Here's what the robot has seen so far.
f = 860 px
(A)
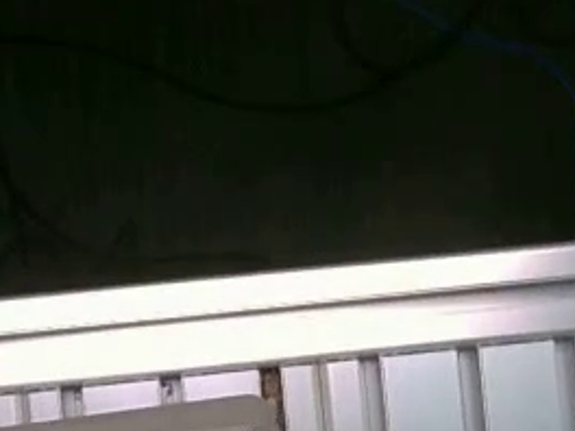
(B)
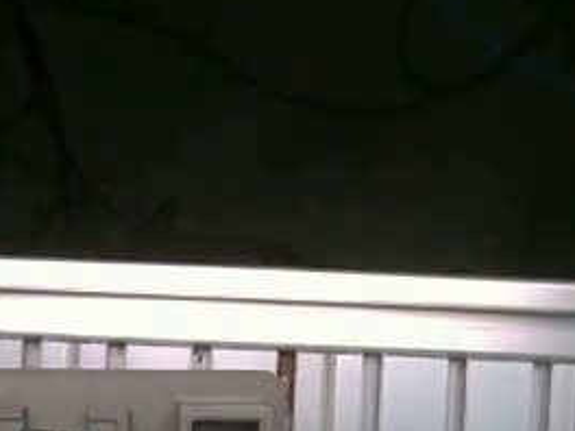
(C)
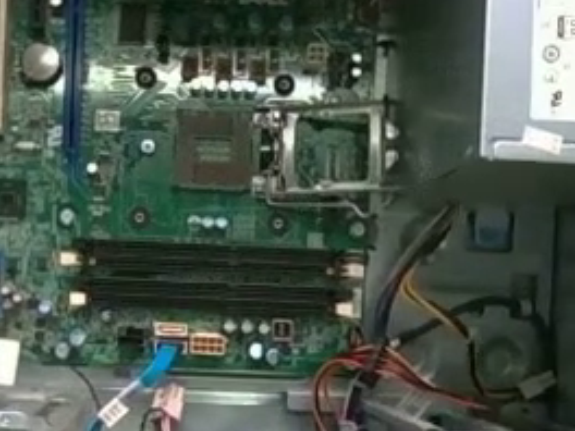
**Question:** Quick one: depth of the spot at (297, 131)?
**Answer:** 1.6ft

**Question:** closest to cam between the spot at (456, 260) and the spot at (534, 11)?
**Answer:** the spot at (534, 11)

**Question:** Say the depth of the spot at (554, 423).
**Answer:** 1.6ft

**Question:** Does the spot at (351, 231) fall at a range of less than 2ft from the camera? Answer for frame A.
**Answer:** no

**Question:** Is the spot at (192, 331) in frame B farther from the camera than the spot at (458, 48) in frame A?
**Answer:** no

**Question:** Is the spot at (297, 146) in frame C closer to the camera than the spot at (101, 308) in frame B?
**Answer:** no

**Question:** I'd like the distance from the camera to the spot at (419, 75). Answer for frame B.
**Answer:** 4.2ft

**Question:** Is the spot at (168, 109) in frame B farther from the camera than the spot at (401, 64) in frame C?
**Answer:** yes

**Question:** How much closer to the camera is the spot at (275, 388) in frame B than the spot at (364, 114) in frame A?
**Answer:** 2.7ft

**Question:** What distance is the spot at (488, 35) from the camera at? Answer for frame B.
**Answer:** 4.2ft

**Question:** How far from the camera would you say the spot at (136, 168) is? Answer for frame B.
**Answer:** 4.0ft

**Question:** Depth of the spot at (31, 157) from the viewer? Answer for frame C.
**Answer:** 1.5ft

